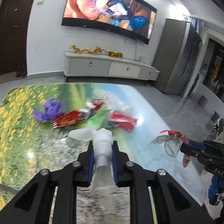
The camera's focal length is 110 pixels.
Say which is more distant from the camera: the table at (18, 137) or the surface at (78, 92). the surface at (78, 92)
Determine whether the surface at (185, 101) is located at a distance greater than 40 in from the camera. yes
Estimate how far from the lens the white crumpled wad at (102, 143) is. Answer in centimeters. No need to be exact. about 10 cm
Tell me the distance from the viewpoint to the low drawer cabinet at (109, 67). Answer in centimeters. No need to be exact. about 147 cm
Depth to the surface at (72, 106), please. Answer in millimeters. about 299 mm
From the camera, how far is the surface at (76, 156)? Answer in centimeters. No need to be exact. about 19 cm
